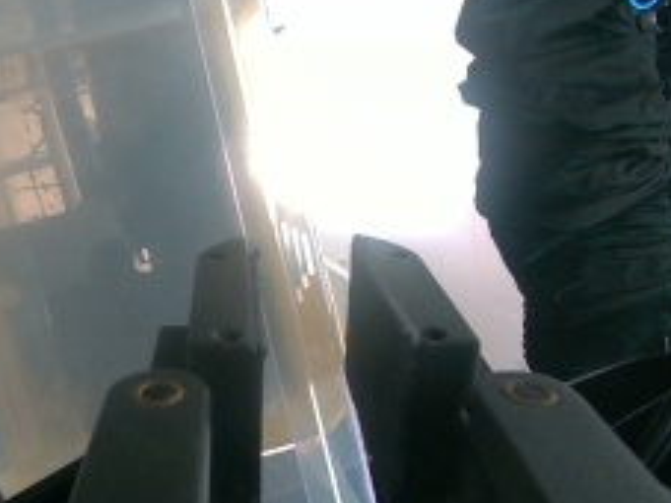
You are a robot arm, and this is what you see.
**How much extra depth does the point at (548,359) have over the point at (660,436)?**
Approximately 35 cm.

**Depth to the point at (551,99), please.**
148 cm from the camera.

**How distant is the point at (548,359) from the point at (660,436)?**
approx 37 cm

**Based on this photo, what's the distance between the point at (551,99) and the point at (657,291)?**
~53 cm

**In this picture, how far from the camera is the point at (356,16)?**
Approximately 179 cm.

